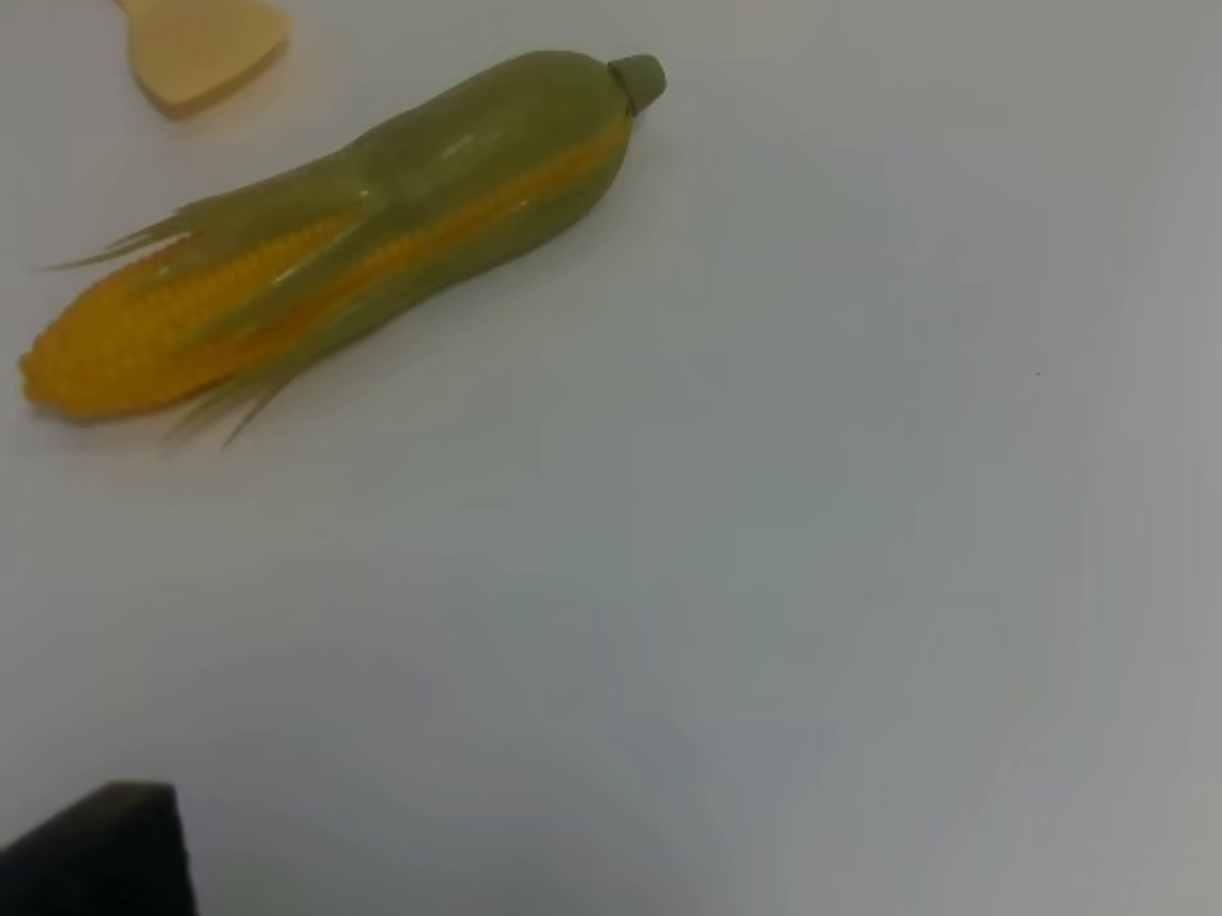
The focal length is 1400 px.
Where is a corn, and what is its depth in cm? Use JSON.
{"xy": [323, 235], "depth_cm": 39.6}
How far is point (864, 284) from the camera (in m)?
0.44
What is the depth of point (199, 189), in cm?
44.8
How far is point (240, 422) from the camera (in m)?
0.41
